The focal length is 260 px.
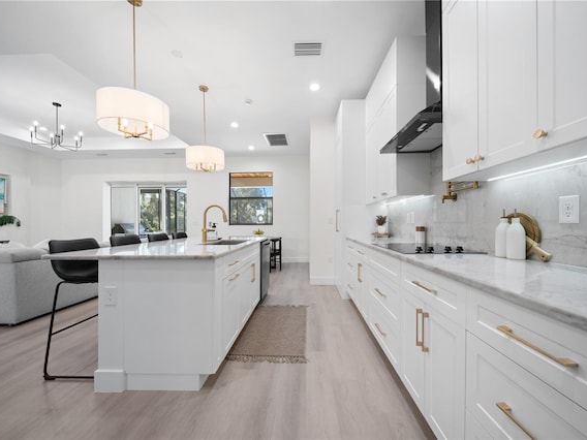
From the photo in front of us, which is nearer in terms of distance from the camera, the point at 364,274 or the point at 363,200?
the point at 364,274

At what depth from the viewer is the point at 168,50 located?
9.45ft

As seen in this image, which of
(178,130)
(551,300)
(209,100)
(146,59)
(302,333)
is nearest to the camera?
(551,300)

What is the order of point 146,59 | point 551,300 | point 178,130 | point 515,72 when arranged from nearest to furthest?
point 551,300 → point 515,72 → point 146,59 → point 178,130

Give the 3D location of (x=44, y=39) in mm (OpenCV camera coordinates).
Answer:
(-2561, -1863, 2723)

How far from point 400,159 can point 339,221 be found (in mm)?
1588

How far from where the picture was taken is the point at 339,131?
402cm

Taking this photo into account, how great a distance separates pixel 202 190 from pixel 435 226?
6576 mm

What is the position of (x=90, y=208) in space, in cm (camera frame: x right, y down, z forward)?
(-595, -35, 771)

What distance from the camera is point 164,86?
3656 millimetres

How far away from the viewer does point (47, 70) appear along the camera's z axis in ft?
12.0

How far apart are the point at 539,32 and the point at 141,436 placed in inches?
99.6

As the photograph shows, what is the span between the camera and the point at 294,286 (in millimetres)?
4470

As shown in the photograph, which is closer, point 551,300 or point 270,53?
point 551,300

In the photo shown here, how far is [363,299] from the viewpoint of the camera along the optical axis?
259cm

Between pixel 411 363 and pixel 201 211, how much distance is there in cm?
691

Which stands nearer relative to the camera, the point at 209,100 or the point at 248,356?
the point at 248,356

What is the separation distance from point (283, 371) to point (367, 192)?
2490 mm

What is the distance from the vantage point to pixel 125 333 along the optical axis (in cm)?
171

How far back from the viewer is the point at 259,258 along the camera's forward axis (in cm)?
339

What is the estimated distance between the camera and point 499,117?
1155 millimetres

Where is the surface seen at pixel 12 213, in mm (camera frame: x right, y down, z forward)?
(-6762, -162, 6387)

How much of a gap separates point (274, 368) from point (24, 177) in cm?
850
